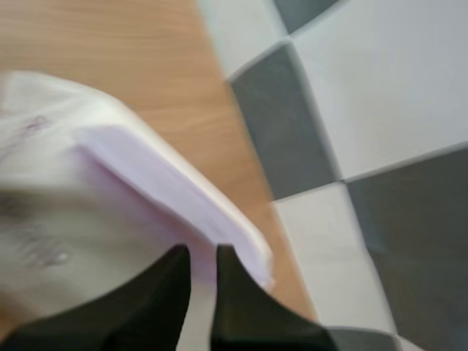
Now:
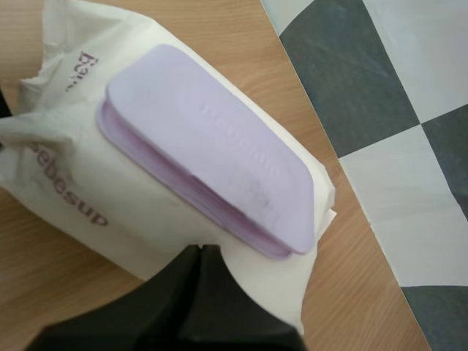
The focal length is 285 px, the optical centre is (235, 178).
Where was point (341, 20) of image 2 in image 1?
[284, 79]
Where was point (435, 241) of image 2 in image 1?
[351, 288]
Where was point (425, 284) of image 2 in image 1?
[342, 327]
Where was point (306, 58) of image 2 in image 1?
[252, 107]
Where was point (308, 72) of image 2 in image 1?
[254, 120]
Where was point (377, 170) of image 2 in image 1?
[307, 217]
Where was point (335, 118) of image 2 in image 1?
[274, 165]
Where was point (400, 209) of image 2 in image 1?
[325, 256]
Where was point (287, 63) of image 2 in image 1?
[234, 108]
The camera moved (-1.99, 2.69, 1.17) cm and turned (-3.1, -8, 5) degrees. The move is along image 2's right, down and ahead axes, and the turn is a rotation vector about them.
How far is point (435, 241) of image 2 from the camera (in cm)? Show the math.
Match in image 1: (351, 288)
Lens distortion: small
Corrected for the turn = (351, 288) rotated by (3.1, 8, -5) degrees = (407, 265)
Disparity in x = 407 - 435 = -28 px
Pixels from centre = 407 - 235 = 172 px
Depth = (focal length * move right - pixels from centre * move ahead) / disparity = (285 * (-1.99) - 172 * 1.17) / (-28) = (-567.15 - 201.24) / (-28) = -768.39 / (-28) = 27.4 cm
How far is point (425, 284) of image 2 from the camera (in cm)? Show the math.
Match in image 1: (342, 327)
Lens distortion: small
Corrected for the turn = (342, 327) rotated by (3.1, 8, -5) degrees = (399, 305)
Disparity in x = 399 - 425 = -26 px
Pixels from centre = 399 - 235 = 164 px
Depth = (focal length * move right - pixels from centre * move ahead) / disparity = (285 * (-1.99) - 164 * 1.17) / (-26) = (-567.15 - 191.88) / (-26) = -759.03 / (-26) = 29.2 cm
